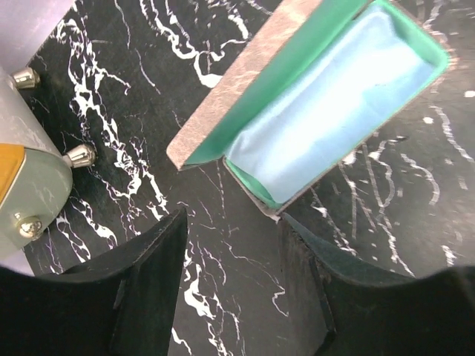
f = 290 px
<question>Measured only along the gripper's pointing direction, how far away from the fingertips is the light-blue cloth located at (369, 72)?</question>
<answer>10.4cm.</answer>
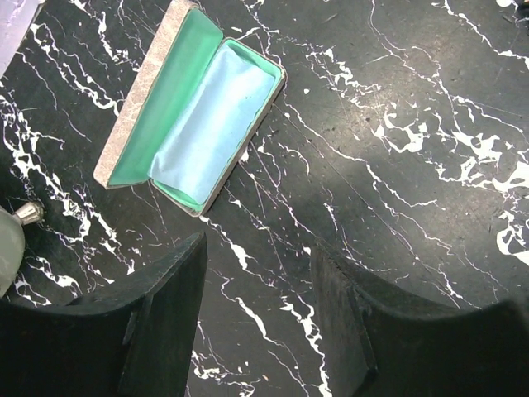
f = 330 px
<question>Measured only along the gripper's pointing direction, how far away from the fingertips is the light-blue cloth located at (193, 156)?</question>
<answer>15.3cm.</answer>
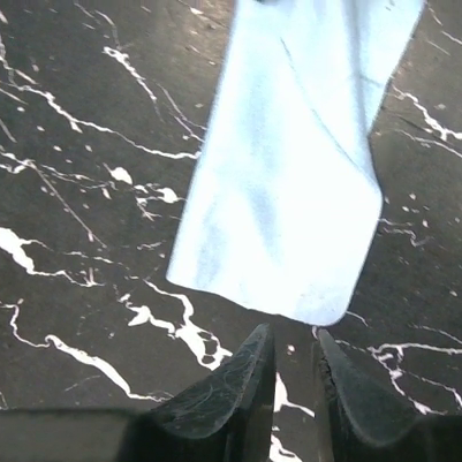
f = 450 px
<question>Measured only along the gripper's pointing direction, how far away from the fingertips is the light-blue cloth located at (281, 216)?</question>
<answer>5.3cm.</answer>
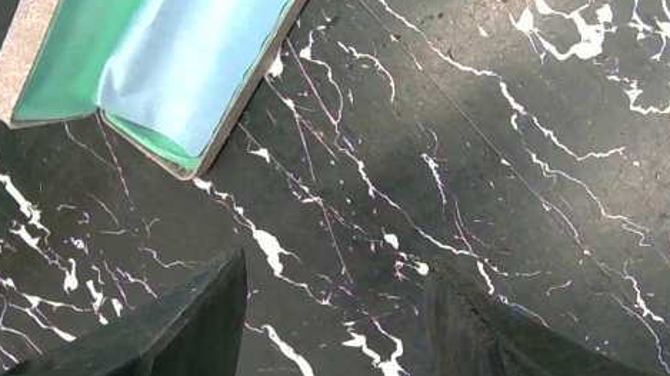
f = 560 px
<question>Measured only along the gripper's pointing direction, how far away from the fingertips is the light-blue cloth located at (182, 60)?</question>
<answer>15.7cm.</answer>
